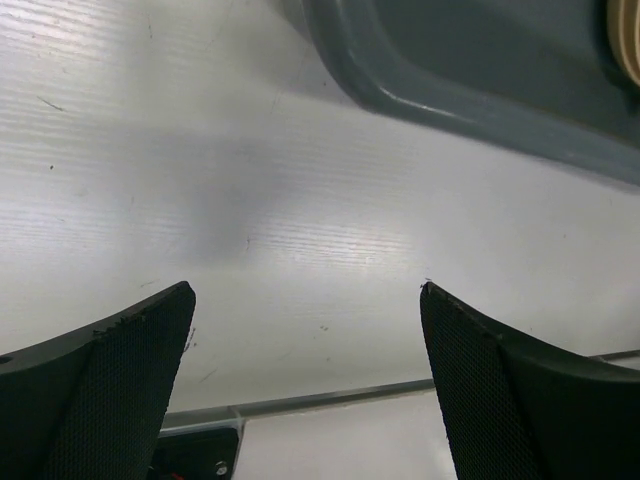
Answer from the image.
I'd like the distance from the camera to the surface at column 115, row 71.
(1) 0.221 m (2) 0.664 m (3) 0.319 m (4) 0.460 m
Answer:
1
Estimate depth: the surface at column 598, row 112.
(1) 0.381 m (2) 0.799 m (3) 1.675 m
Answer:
1
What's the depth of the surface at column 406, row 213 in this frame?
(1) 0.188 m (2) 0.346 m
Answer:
2
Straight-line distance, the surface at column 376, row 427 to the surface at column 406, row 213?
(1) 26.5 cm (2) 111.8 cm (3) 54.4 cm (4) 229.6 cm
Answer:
1
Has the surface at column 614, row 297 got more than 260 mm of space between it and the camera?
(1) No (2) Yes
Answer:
2
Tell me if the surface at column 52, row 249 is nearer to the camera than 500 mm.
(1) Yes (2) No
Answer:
1
